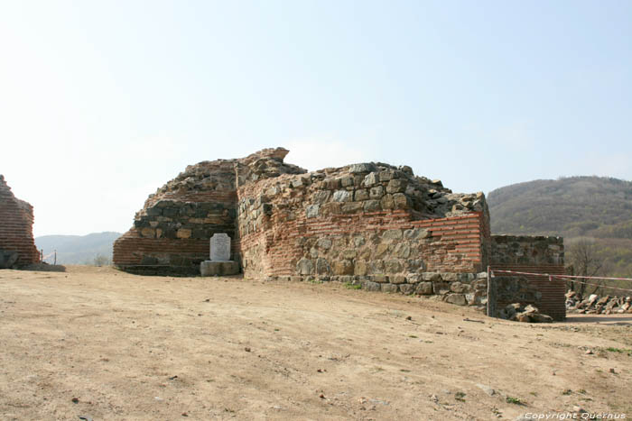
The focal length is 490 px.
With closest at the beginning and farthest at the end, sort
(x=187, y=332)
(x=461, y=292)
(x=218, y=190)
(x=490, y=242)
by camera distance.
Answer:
(x=187, y=332) → (x=461, y=292) → (x=490, y=242) → (x=218, y=190)

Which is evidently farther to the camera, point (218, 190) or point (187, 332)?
point (218, 190)

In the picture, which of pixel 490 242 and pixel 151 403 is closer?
pixel 151 403

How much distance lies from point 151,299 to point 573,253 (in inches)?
1131

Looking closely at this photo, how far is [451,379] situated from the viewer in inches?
162

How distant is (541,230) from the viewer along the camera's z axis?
6256cm

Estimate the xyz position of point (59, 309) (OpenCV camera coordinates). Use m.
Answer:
(-2.64, 1.02, 5.09)

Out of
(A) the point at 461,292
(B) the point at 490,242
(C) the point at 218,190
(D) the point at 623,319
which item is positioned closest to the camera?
(A) the point at 461,292

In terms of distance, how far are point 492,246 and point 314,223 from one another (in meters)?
5.00

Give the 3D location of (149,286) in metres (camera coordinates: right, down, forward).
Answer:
(-2.86, 1.30, 8.48)

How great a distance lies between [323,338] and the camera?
16.3 feet

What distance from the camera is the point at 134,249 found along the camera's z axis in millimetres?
14727

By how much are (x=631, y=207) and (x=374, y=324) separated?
258 ft

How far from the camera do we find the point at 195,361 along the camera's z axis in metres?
3.75

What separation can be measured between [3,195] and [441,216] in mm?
12006

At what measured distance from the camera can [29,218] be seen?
14.5 m

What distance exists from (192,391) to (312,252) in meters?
7.48

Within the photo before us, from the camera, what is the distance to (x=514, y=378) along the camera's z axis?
4.29 metres

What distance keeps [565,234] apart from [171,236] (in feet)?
184

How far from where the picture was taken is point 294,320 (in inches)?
225

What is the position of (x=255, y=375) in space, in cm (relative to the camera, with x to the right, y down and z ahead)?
(-45, 122, 364)

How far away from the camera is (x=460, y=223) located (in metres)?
8.58
